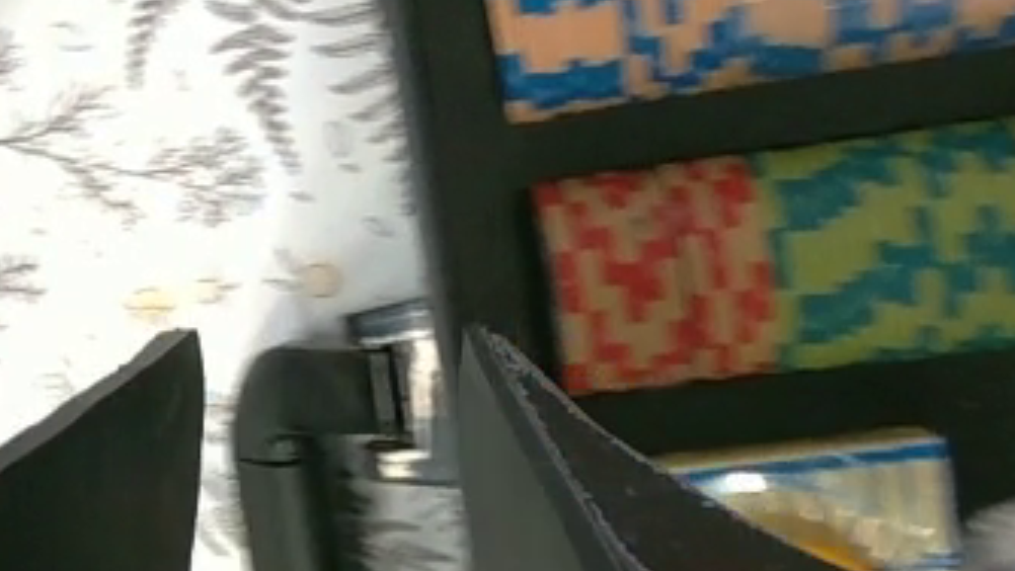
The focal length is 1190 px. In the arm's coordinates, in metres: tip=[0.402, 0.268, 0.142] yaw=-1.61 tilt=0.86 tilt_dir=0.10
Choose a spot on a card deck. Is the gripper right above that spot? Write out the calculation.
Card deck: at (834, 487)
Where the gripper would land: (396, 300)
Offset right in the image ≈ 0.076 m
Offset up in the image ≈ -0.031 m
Image right, in the arm's axes = (cos(yaw), sin(yaw)) = (cos(-1.61), sin(-1.61)) = (-0.039, -0.999)
Image up, in the arm's axes = (-sin(yaw), cos(yaw)) = (0.999, -0.039)
Move = offset right × image right + offset up × image up = 0.076 × (-0.039, -0.999) + (-0.031) × (0.999, -0.039) = (-0.034, -0.075) m
New position = tip + move = (0.402, 0.268) + (-0.034, -0.075) = (0.368, 0.193) m
Distance to move = √((-0.034)² + (-0.075)²) = 0.082 m
Lined up (within 0.02 m)? 0.082 ≥ 0.02, so no
